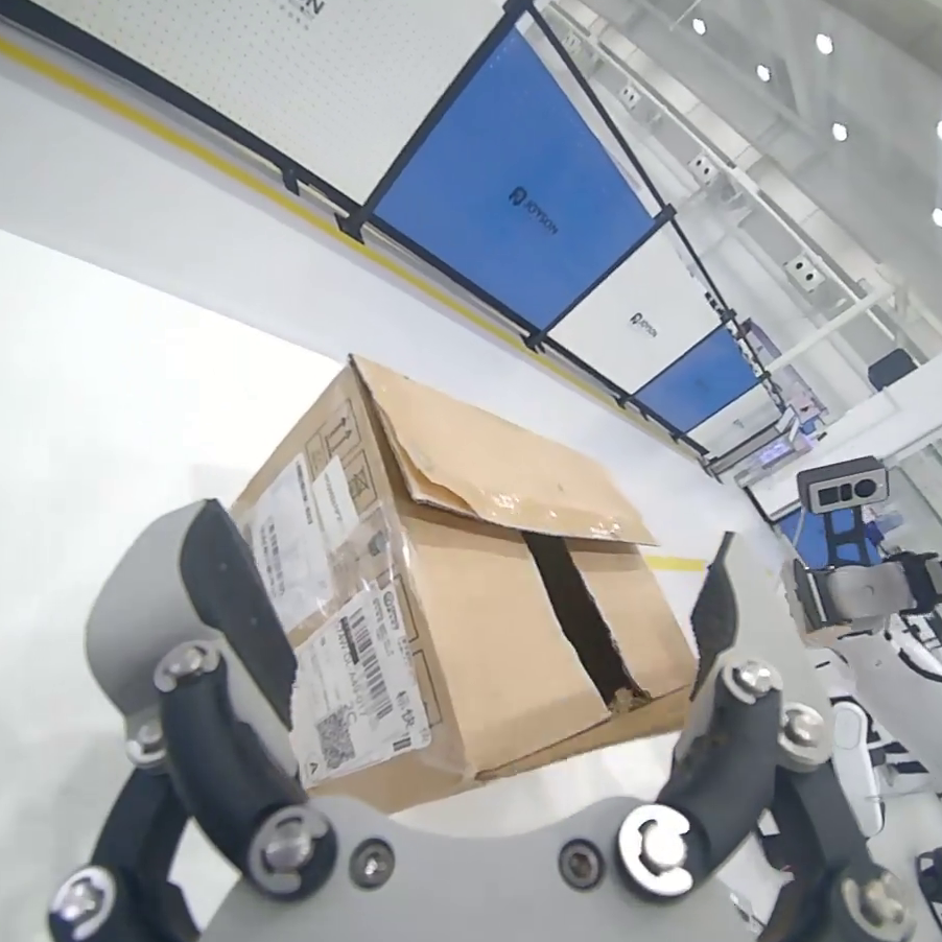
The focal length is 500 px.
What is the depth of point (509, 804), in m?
0.401
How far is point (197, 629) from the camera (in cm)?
8.2
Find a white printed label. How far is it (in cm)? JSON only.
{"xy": [357, 709], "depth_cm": 25.1}
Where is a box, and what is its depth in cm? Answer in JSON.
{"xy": [469, 603], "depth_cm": 25.9}
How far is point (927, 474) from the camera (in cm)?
527.7
